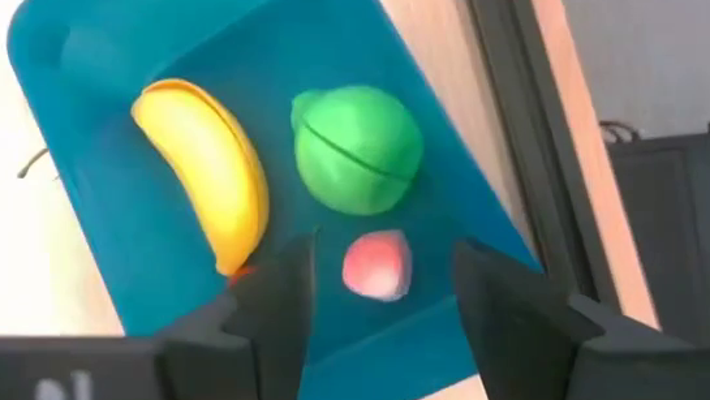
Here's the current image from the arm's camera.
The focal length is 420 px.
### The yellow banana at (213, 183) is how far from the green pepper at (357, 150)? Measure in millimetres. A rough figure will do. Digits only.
64

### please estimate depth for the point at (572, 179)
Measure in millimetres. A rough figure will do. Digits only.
158

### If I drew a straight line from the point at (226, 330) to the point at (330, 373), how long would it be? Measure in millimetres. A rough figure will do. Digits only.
140

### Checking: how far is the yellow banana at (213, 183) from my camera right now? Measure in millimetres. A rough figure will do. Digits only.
172

